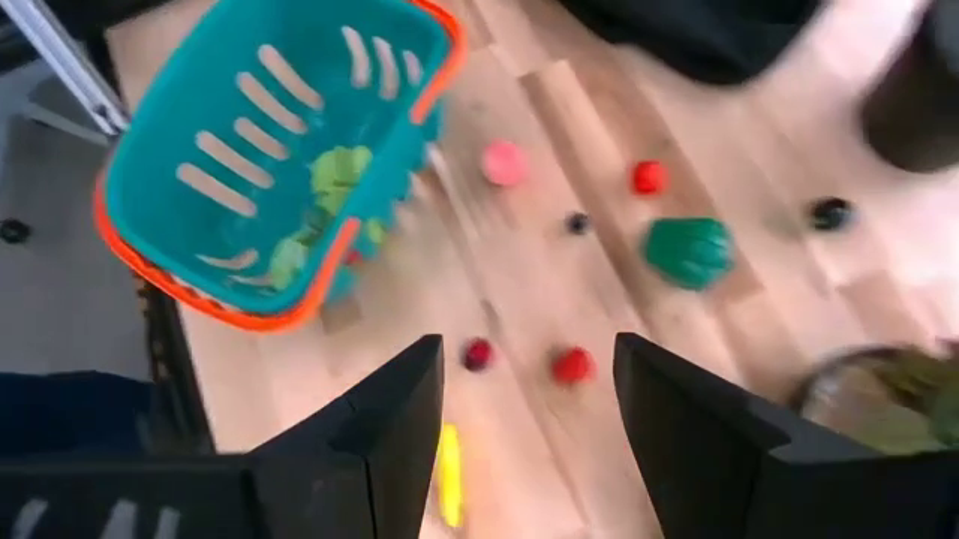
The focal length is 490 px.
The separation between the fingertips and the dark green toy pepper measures 238mm.
